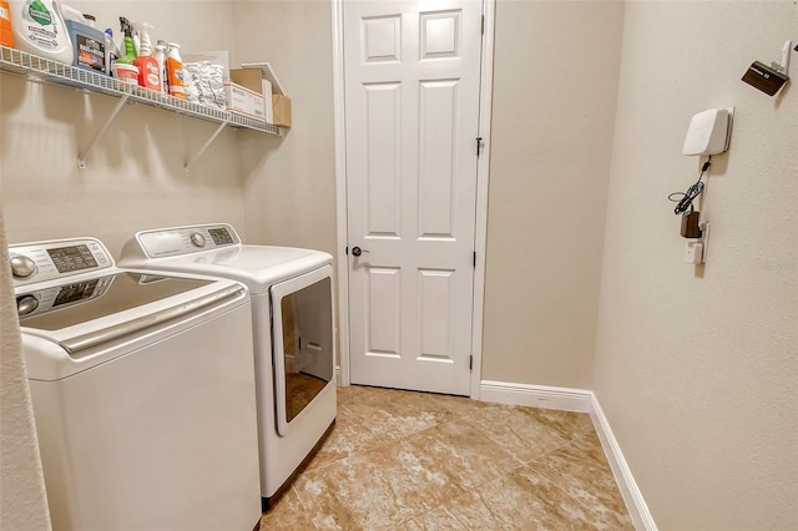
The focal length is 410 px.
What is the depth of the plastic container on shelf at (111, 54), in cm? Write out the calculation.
Endpoints: (109, 28), (111, 75)
Actual span ≈ 17.4 cm
Span in the image = √((111 − 109)² + (75 − 28)²) = 47 px
Distance = focal length × actual span ÷ span in the image = 410 × 17.4 ÷ 47 = 151.8 cm
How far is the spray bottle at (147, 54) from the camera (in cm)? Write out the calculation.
Endpoints: (141, 24), (155, 91)
Actual span ≈ 27.3 cm
Span in the image = √((155 − 141)² + (91 − 24)²) = 68 px
Distance = focal length × actual span ÷ span in the image = 410 × 27.3 ÷ 68 = 164.6 cm
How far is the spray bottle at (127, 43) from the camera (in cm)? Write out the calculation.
Endpoints: (126, 17), (123, 63)
Actual span ≈ 18.0 cm
Span in the image = √((126 − 123)² + (63 − 17)²) = 46 px
Distance = focal length × actual span ÷ span in the image = 410 × 18.0 ÷ 46 = 160.4 cm
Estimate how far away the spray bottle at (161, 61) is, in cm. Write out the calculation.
Endpoints: (160, 40), (161, 91)
Actual span ≈ 21.4 cm
Span in the image = √((161 − 160)² + (91 − 40)²) = 51 px
Distance = focal length × actual span ÷ span in the image = 410 × 21.4 ÷ 51 = 172.0 cm
